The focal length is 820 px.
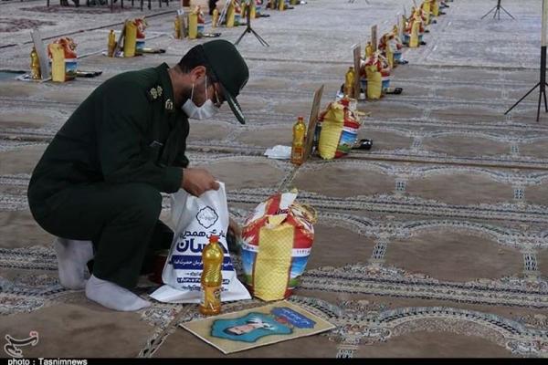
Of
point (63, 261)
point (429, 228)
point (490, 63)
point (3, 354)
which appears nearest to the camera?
point (3, 354)

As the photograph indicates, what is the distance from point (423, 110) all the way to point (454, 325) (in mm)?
4354

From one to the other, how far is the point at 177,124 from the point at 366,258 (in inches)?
43.5

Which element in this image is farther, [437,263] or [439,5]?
[439,5]

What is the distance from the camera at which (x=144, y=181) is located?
9.26ft

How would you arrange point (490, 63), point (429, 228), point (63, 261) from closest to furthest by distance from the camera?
point (63, 261) < point (429, 228) < point (490, 63)

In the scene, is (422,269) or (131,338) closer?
(131,338)

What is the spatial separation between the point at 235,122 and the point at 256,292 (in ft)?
11.4

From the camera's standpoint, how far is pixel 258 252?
3.03m

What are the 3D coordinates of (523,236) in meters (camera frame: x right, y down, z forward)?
(1.19, 0.26, 3.91)

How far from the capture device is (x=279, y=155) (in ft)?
17.5

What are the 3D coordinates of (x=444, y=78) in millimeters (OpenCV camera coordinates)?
(1842, -1121, 8898)

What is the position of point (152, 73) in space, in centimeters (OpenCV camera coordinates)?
(-42, -38, 285)

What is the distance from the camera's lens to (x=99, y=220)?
9.32 feet

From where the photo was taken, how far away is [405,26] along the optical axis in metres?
12.1

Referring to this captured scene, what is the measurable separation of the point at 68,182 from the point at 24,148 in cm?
270

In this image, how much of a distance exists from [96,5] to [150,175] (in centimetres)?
1661

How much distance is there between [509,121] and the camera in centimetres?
661

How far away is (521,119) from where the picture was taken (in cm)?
668

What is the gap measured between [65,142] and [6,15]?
44.5 ft

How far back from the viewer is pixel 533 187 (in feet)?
15.6

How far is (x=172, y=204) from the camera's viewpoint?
3.11 meters

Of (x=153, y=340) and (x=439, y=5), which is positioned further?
(x=439, y=5)
